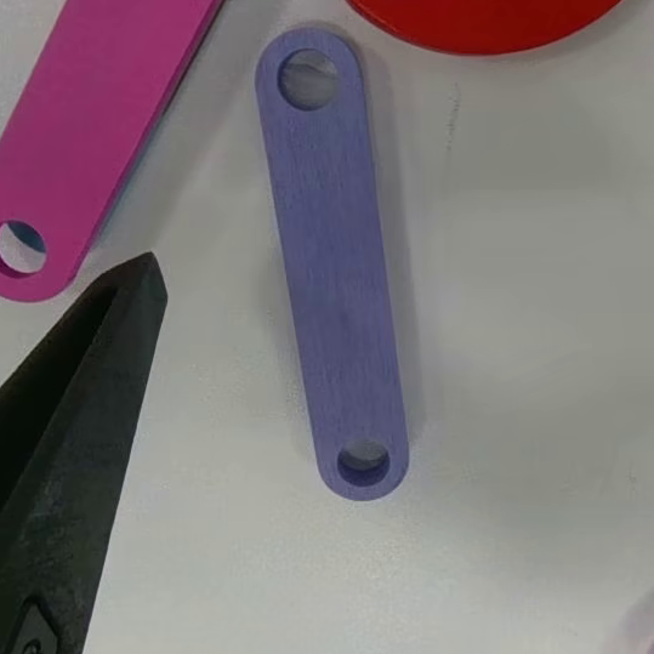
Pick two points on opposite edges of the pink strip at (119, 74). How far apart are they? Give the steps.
Physical size ≈ 2.1 cm
Opposite edges: (49, 37), (169, 101)
Size in pixels = √((169 − 49)² + (101 − 37)²) = 136 px
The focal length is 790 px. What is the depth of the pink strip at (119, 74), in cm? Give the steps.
Distance from the camera = focal length × physical size ÷ size in pixels = 790 × 2.1 ÷ 136 = 12.2 cm
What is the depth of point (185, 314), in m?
0.15
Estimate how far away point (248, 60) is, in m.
0.14
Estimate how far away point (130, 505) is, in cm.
15.7
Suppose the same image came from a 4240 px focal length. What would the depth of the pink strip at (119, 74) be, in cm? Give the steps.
Distance from the camera = focal length × physical size ÷ size in pixels = 4240 × 2.1 ÷ 136 = 65.5 cm
